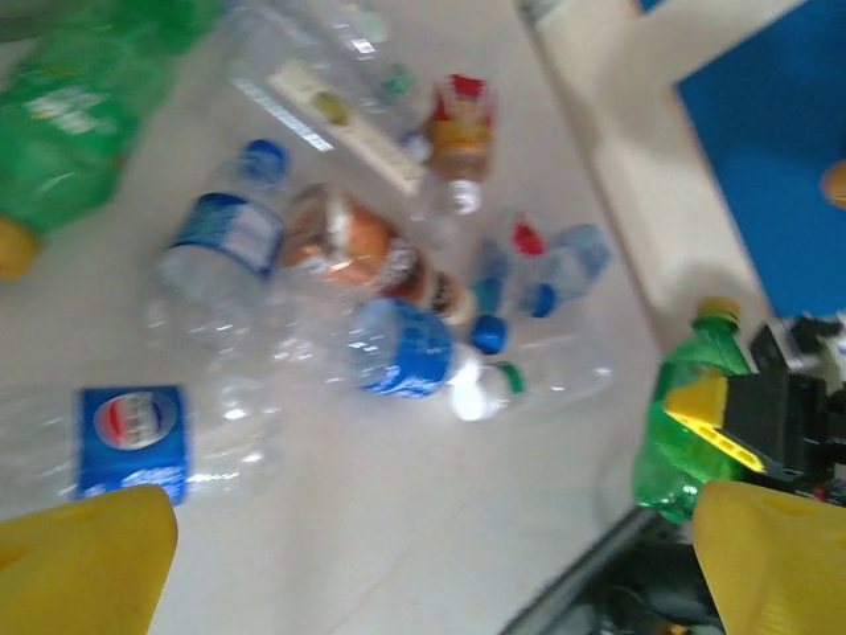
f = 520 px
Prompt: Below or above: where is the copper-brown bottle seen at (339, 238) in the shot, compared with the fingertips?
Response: above

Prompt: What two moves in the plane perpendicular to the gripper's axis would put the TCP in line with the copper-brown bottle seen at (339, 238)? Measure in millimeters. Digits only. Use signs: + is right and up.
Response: -56, -24

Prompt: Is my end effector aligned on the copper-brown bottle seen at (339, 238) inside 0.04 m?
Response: no

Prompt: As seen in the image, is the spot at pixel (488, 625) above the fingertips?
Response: no

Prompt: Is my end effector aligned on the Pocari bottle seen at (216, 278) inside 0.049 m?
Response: no

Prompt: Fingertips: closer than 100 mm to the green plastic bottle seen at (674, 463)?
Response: no

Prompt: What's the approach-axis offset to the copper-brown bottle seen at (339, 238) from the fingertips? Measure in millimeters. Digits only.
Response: 241

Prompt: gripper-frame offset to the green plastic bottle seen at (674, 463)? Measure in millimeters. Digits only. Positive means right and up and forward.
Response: 160, -159, 193

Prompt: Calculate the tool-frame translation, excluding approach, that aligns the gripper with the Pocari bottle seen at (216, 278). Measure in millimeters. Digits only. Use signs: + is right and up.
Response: -108, -25

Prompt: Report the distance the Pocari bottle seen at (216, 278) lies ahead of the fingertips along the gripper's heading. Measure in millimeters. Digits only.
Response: 176

